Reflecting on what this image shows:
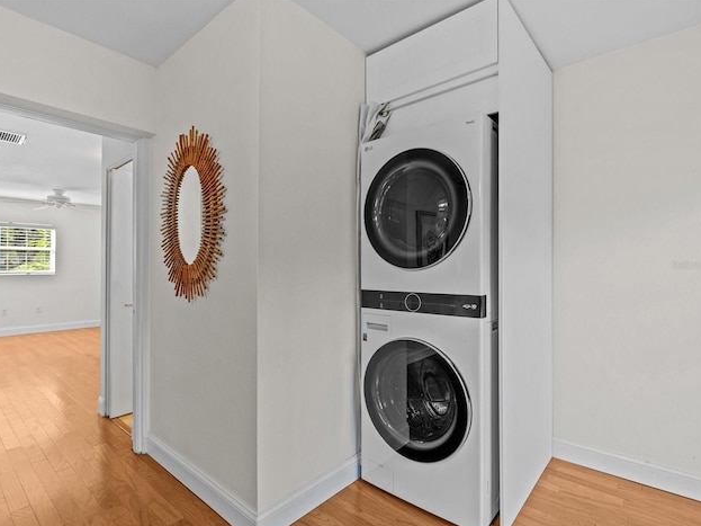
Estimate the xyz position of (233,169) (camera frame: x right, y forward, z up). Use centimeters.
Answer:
(-53, 183, 42)

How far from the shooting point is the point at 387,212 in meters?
2.00

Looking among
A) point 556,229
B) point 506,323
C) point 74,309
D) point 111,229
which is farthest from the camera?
point 74,309

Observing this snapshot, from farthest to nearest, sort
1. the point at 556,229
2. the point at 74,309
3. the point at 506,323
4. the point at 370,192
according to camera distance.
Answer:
the point at 74,309 > the point at 556,229 > the point at 370,192 > the point at 506,323

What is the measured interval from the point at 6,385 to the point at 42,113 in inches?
127

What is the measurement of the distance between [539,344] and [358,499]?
1241 millimetres

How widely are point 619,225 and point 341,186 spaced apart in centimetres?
156

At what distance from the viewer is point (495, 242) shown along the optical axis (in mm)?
1791

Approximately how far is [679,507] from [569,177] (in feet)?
5.82

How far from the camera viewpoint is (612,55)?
2.25 meters

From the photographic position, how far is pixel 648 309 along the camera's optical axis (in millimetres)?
2155

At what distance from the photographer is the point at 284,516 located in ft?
5.83

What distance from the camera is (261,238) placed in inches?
66.9

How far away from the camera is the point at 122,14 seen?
1936 millimetres

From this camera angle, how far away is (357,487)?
82.5 inches

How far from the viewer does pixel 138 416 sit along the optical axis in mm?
2482

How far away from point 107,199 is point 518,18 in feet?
9.96

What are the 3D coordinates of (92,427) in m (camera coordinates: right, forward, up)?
(-1.85, 2.91, -1.18)

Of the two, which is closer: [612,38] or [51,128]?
[612,38]

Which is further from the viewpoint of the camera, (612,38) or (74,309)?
(74,309)

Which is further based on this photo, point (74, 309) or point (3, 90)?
point (74, 309)

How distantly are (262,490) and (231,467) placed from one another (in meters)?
0.22

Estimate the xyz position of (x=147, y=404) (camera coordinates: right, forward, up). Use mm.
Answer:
(-1249, 2495, -875)
